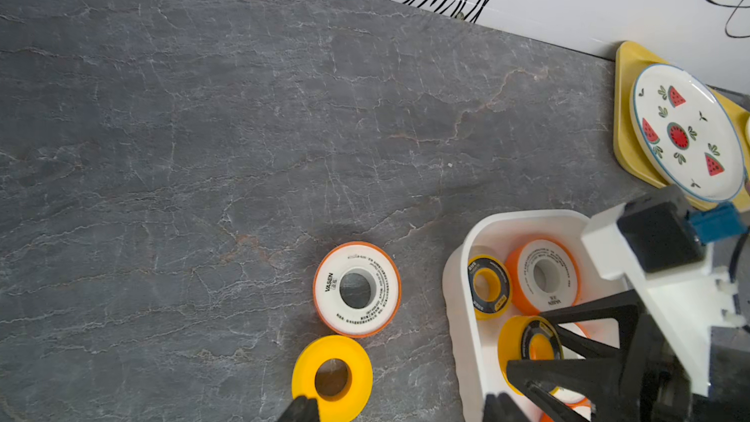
left shift needed to align gripper with the yellow spool near 341,407? Yes or no?

yes

How far to go forward till I'm level with the orange-and-white spool near 358,257? Give it in centimetres. Number only.

17.2

Forward gap along the gripper's pointing direction between gripper tips and the yellow spool near 341,407? Give it in centimetres. Number only.

9.5

is the gripper right of the orange-and-white spool near 358,257
Yes or no?

yes

